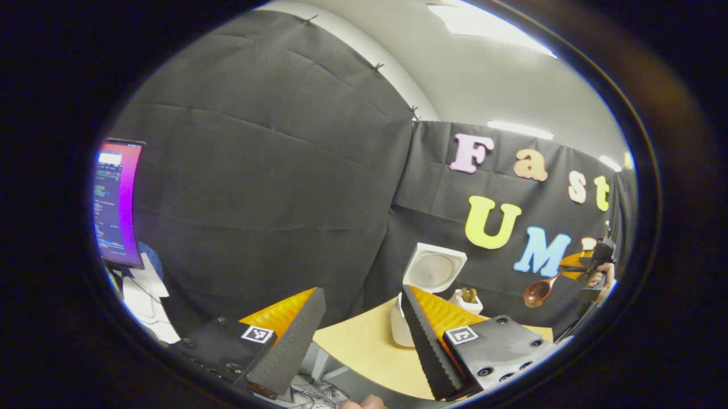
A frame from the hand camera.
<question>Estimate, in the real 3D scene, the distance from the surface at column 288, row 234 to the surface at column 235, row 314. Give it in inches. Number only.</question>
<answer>22.4</answer>
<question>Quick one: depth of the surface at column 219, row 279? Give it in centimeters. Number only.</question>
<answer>51.3</answer>
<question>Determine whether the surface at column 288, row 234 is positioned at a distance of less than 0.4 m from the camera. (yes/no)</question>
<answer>No.</answer>
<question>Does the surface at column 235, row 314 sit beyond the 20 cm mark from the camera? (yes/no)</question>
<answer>Yes.</answer>
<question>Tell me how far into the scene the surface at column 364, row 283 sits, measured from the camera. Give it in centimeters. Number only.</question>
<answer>128.7</answer>
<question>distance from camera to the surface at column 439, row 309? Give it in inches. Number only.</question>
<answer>3.7</answer>
